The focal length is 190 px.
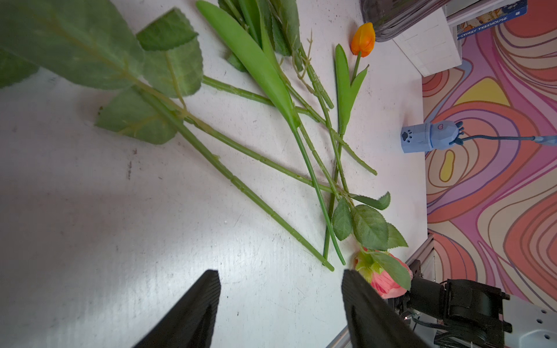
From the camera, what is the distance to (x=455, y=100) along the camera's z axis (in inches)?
23.28

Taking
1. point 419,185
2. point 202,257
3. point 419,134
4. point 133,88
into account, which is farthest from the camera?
point 419,185

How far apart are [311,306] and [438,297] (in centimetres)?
31.1

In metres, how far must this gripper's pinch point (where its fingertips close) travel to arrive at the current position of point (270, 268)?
0.099

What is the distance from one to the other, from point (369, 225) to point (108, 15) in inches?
10.12

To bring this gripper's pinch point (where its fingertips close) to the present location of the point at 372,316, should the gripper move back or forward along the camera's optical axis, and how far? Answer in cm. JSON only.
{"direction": "back", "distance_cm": 2.9}

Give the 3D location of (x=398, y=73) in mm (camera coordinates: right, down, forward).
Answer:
(277, -212, 451)

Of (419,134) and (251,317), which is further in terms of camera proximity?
(419,134)

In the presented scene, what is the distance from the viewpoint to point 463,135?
1.900 ft

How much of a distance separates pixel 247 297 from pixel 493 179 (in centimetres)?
72.4

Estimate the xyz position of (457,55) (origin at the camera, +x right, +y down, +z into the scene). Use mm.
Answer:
(449, -273, 490)

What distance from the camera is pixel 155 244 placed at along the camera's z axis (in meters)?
0.125

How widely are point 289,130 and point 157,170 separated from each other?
5.01 inches

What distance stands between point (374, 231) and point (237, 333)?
0.170 meters

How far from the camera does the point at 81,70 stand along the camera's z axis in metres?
0.083

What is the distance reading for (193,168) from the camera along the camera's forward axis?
14.1 cm

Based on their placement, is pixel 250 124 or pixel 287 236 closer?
pixel 250 124

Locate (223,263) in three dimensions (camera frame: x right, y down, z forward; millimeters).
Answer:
(-45, 69, 155)

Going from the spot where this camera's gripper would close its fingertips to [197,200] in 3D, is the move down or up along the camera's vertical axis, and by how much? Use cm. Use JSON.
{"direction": "up", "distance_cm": 3.0}

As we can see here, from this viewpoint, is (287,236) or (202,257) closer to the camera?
(202,257)

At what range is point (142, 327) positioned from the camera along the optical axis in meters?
0.120

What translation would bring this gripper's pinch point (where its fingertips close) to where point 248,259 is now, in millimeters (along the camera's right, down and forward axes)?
(-27, 23, 76)

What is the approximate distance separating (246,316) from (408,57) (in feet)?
2.053

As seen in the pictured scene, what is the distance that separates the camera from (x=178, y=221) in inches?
5.27

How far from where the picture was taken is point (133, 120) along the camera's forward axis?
4.36 inches

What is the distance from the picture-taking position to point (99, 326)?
10.7 centimetres

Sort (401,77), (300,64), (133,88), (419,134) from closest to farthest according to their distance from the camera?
1. (133,88)
2. (300,64)
3. (419,134)
4. (401,77)
